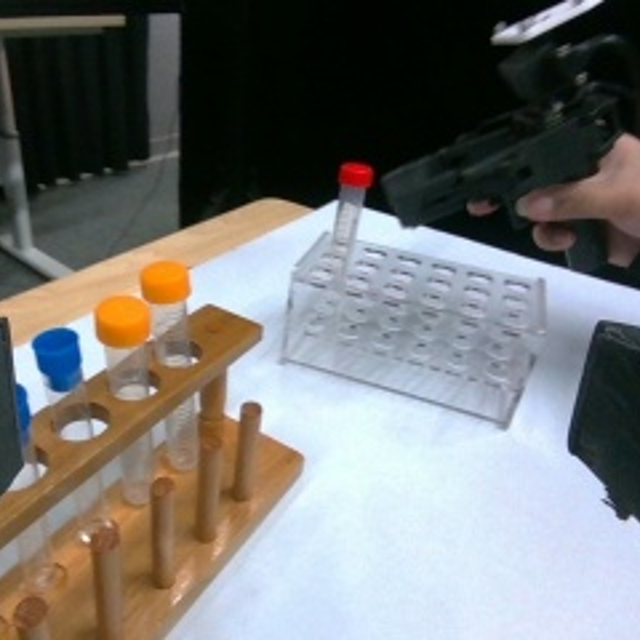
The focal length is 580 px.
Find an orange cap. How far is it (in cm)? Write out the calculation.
Position in the image: (121, 313)
Endpoints: (97, 322), (148, 322)
Size in pixels = 148 - 97 = 51 px
Actual size ≈ 1.9 cm
Depth = focal length * actual size / size in pixels = 580 * 1.9 / 51 = 21.6 cm
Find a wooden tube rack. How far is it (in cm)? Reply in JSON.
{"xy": [225, 334], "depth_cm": 28.2}
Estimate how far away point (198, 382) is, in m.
0.255
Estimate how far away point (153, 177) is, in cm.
262.8
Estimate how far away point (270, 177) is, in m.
1.592
